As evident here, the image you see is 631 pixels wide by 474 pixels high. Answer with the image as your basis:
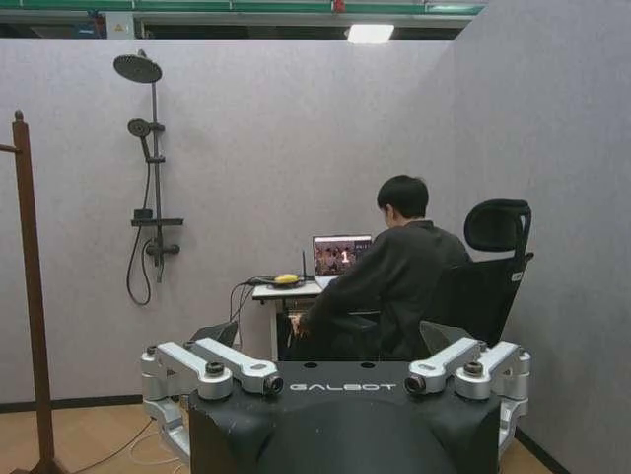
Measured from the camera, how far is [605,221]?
113.9 centimetres

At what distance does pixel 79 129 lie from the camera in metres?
1.831

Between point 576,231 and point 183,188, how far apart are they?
1825mm

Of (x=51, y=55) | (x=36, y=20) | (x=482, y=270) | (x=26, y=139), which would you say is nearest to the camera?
(x=482, y=270)

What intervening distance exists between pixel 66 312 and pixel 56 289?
135mm

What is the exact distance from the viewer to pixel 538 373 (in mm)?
1421

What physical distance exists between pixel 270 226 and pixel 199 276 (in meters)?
0.488

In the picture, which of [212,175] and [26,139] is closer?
[26,139]

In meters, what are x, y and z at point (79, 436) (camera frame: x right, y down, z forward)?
(-1.157, 1.042, 1.658)

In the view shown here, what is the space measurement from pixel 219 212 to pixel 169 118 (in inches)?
23.21

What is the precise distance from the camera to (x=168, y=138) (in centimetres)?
188.4

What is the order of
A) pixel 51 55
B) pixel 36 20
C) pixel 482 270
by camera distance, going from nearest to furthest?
pixel 482 270, pixel 51 55, pixel 36 20

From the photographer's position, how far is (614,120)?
3.646 feet

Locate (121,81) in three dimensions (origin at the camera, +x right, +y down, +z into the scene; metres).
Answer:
(-1.055, -0.775, 1.843)

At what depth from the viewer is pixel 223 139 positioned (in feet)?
6.278

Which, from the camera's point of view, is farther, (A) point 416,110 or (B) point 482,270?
(A) point 416,110

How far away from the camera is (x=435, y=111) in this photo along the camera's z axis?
2035 millimetres

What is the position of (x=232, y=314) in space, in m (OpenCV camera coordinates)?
(-0.472, 0.513, 1.936)

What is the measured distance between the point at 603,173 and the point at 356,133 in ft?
3.835

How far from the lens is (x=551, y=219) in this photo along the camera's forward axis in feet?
4.464

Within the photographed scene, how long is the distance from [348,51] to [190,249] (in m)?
1.444

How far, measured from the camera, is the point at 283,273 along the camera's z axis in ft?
6.428

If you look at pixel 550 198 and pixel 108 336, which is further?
pixel 108 336
